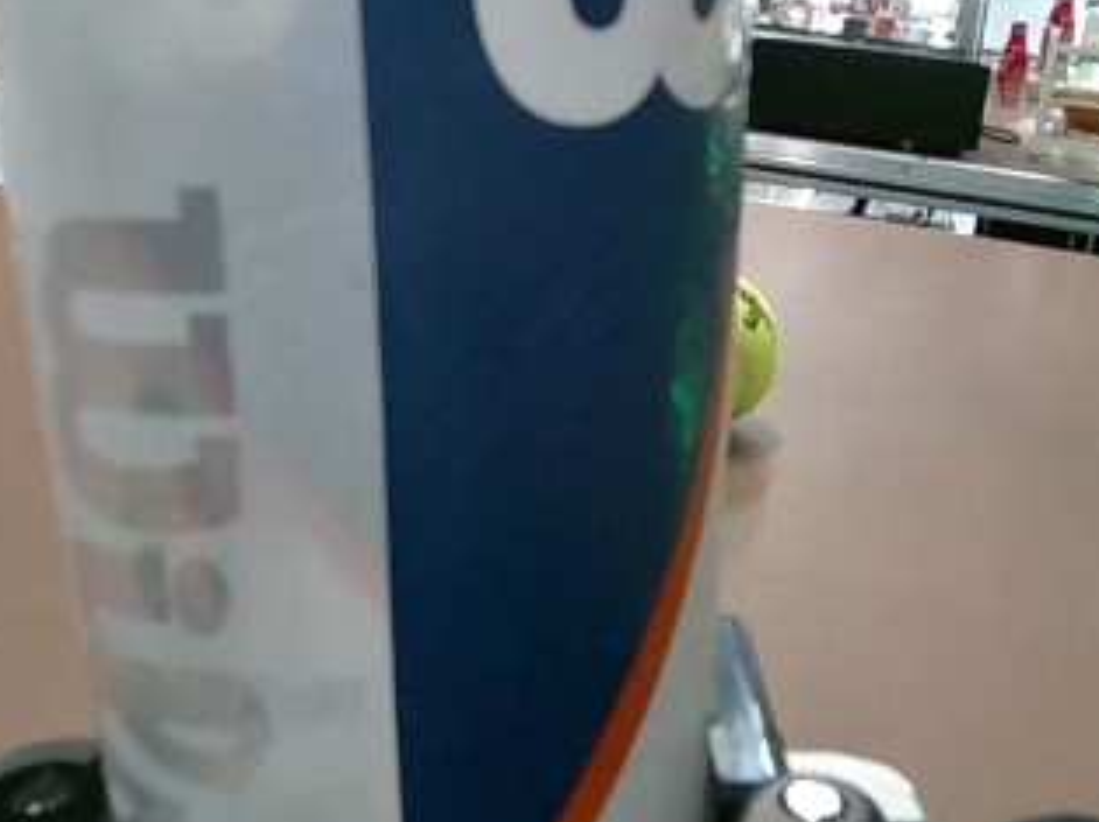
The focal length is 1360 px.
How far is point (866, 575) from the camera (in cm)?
44.4
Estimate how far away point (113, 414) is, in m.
0.087
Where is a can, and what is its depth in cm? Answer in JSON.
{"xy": [344, 173], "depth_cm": 8.0}
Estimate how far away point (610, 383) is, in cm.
9.0
